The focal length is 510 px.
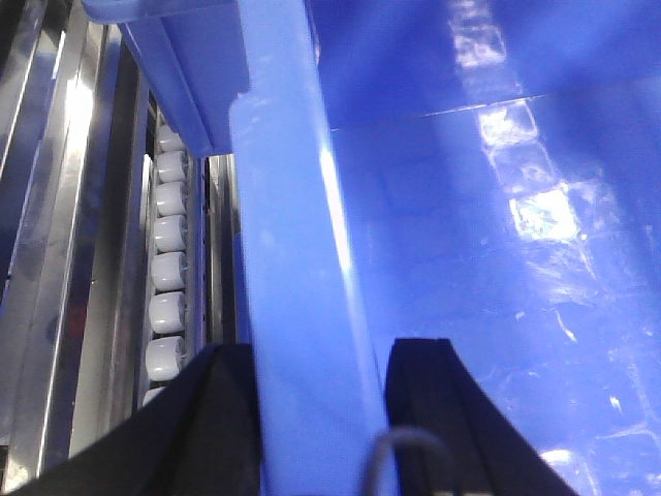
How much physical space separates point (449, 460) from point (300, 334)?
0.030m

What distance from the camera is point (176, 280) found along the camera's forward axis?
0.422 meters

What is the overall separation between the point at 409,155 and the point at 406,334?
0.106 m

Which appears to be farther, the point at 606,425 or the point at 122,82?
the point at 122,82

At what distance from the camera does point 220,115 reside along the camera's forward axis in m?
0.358

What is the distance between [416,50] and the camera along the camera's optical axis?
10.19 inches

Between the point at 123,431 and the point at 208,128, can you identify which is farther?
the point at 208,128

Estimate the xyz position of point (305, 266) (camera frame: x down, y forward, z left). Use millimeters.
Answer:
(7, 91, 2)

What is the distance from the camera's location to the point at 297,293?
89mm

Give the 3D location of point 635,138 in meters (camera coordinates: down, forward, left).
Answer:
(-0.050, 0.300, -0.186)

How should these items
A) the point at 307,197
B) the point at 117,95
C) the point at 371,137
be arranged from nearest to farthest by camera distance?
the point at 307,197
the point at 371,137
the point at 117,95

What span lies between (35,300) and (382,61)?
0.994 feet

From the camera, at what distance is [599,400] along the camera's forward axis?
0.248 m

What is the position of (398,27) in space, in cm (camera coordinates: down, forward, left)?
(-9.4, 24.3, -3.9)

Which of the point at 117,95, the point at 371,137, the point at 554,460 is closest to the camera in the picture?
the point at 554,460

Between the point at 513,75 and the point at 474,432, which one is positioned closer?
the point at 474,432

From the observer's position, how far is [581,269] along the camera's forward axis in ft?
0.897

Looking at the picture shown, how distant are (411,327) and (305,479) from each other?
18.9 centimetres

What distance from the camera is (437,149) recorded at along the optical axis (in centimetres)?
30.3

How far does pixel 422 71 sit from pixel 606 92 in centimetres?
12.3

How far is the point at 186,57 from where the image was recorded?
31.7 centimetres

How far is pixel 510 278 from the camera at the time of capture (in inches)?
10.71
